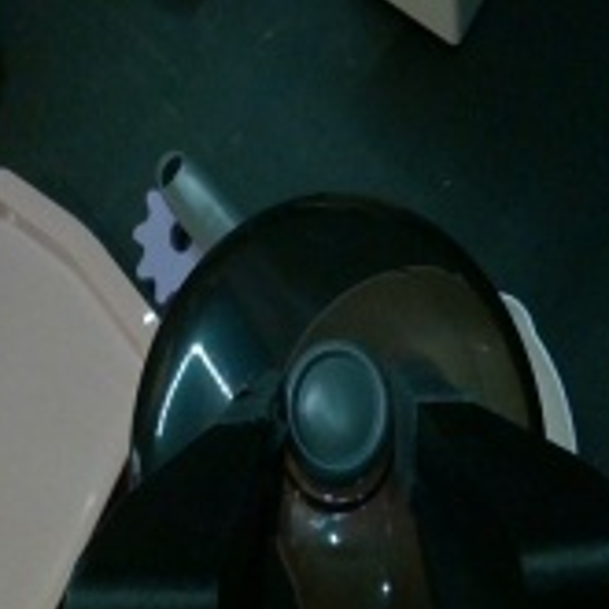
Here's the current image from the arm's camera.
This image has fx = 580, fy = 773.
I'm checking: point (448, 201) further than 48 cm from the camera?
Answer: No.
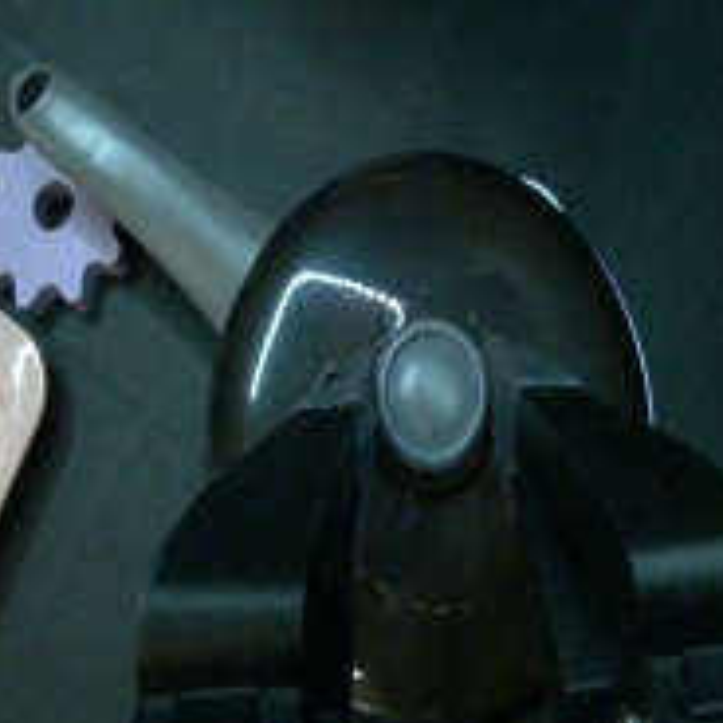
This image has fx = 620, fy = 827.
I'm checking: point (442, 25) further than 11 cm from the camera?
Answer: Yes.
